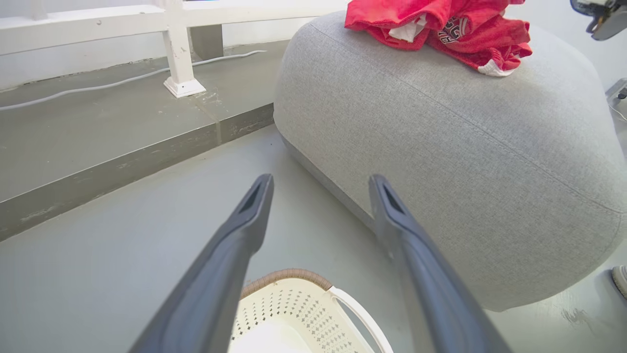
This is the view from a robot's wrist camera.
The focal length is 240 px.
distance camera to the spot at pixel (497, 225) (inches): 10.8
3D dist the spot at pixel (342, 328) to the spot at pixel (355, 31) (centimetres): 41.1
